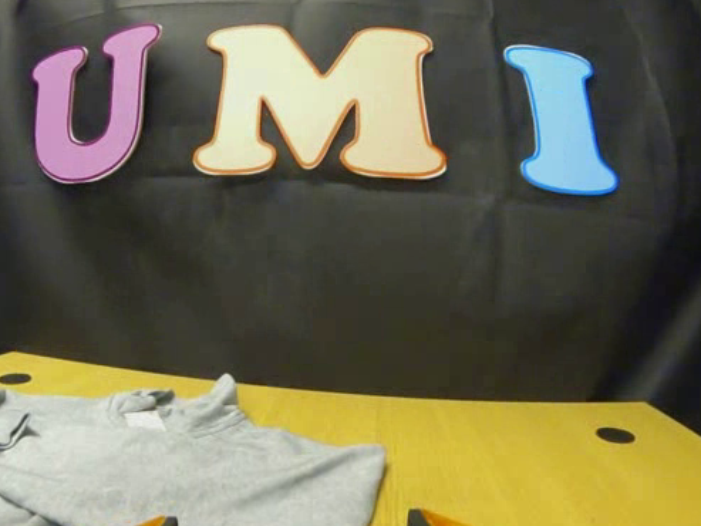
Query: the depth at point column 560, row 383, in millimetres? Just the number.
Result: 646
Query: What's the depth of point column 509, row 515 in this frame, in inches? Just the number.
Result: 11.9
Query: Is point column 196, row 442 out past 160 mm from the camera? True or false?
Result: true
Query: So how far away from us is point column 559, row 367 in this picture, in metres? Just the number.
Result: 0.645
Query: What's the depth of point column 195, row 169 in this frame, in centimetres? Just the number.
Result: 64.5
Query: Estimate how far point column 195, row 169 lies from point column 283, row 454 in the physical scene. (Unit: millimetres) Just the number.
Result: 475
